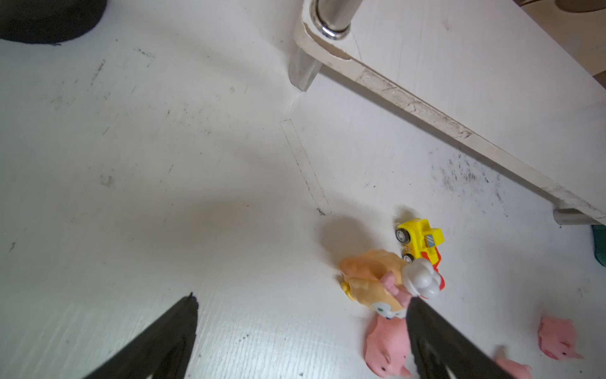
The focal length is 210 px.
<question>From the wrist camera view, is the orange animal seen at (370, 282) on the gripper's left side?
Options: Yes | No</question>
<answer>No</answer>
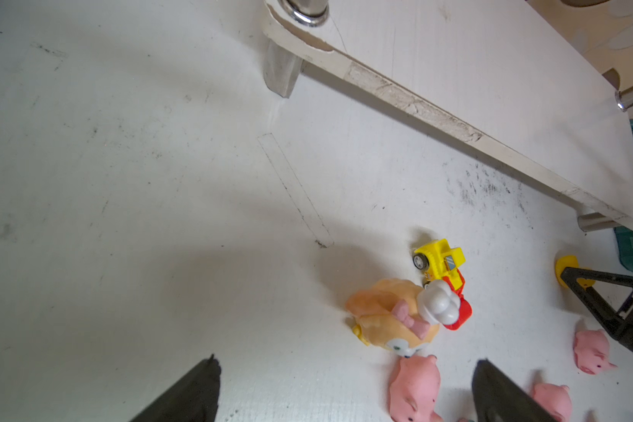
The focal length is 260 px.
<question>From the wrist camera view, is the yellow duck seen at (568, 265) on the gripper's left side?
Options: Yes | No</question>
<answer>No</answer>
